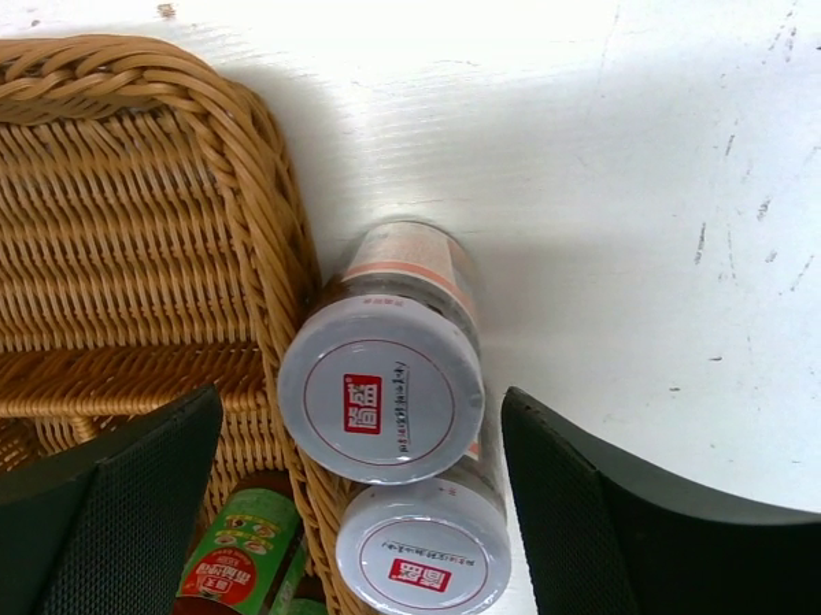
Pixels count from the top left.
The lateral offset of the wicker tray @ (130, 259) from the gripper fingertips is 10.9cm left.
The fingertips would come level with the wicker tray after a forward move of 9.8cm.
